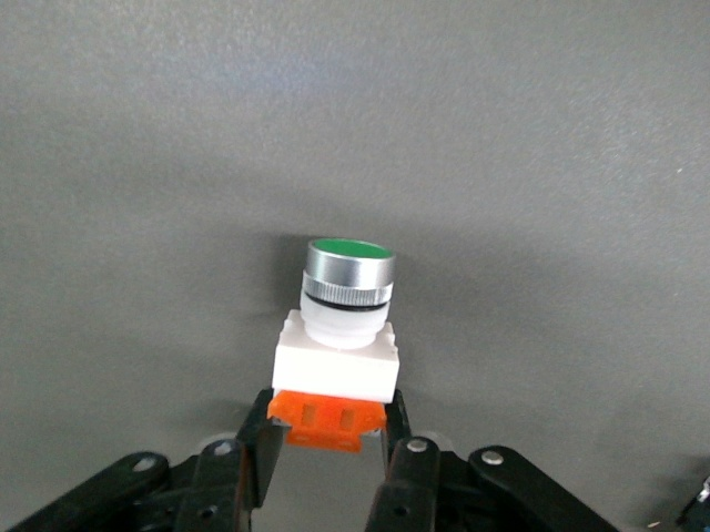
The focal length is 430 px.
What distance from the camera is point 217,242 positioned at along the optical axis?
144 mm

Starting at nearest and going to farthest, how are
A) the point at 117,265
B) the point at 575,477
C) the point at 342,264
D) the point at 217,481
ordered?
the point at 217,481 < the point at 342,264 < the point at 117,265 < the point at 575,477

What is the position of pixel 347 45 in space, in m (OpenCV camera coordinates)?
(-0.003, -0.068, 0.129)

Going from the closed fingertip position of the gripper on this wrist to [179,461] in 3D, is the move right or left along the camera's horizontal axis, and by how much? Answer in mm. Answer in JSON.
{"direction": "left", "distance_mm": 60}

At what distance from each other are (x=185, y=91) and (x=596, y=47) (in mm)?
128

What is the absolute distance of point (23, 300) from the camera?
0.146m

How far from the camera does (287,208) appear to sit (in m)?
0.142

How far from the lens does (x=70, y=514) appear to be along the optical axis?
3.61 inches

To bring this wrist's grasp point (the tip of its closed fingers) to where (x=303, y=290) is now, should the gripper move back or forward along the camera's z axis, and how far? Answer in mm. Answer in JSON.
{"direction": "back", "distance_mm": 30}

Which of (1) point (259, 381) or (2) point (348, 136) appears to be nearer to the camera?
(2) point (348, 136)

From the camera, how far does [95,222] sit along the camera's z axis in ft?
0.459

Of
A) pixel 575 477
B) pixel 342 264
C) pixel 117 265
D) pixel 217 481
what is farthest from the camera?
pixel 575 477

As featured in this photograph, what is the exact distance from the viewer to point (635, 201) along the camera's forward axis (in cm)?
14.7

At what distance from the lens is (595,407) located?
169mm

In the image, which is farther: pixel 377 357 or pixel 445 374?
pixel 445 374

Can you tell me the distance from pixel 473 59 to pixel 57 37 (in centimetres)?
12.4

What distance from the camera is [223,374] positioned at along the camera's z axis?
157 millimetres

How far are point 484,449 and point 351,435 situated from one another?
0.134 ft

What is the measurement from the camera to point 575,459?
0.175 m

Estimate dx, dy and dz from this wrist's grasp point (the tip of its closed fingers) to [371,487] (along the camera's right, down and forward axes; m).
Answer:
(0.016, 0.026, 0.010)

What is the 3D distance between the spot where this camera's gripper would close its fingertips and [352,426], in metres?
0.035

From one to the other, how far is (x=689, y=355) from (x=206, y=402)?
0.608 feet

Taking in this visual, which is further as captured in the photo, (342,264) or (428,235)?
(428,235)

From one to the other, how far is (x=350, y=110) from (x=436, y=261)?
0.058 meters

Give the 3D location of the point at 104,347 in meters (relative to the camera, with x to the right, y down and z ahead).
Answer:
(-0.090, 0.027, 0.152)

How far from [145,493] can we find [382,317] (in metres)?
0.078

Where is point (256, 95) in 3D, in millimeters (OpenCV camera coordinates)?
(-31, -54, 132)
